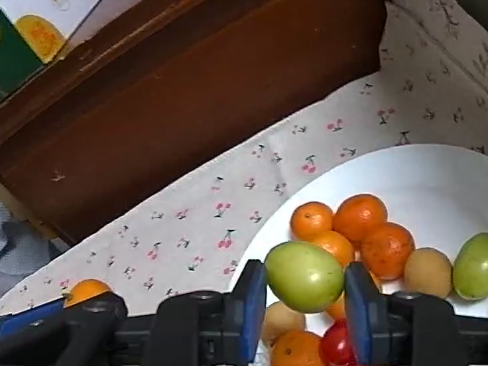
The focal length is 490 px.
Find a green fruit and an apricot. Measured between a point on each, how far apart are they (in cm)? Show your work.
Green fruit: at (304, 276), depth ≈ 14.0 cm
Apricot: at (427, 272), depth ≈ 24.7 cm
Difference in the image plane ≈ 7.0 cm
Depth difference = 24.7 - 14.0 = 10.7 cm
Distance = √(difference in the image plane² + depth difference²) = √(7.0² + 10.7²) = 12.8 cm
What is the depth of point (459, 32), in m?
0.280
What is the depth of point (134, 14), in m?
0.361
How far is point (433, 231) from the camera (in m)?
0.287
